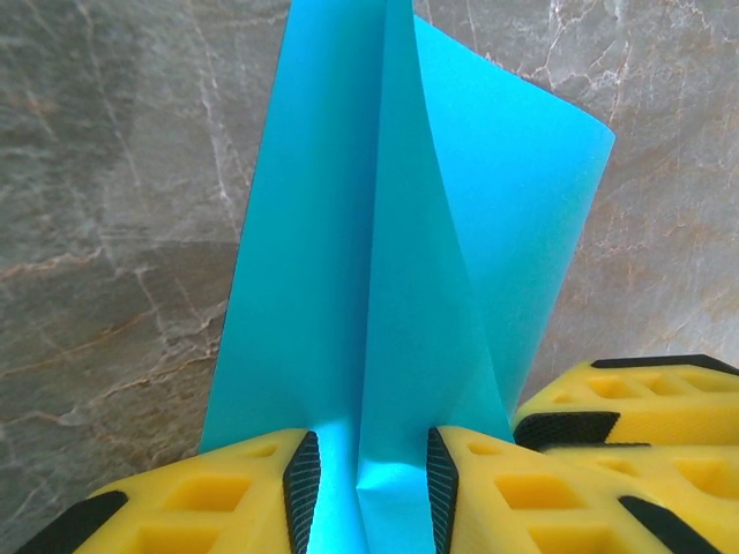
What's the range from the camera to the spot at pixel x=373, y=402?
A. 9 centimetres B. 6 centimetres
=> A
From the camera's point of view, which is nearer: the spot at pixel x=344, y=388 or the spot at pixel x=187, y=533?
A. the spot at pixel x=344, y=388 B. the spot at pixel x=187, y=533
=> B
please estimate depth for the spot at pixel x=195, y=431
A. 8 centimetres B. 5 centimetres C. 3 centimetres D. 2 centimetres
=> A
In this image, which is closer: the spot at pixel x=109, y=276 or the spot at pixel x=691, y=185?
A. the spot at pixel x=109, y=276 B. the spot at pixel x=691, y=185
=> A
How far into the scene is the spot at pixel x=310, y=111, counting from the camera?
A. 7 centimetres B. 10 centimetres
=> A
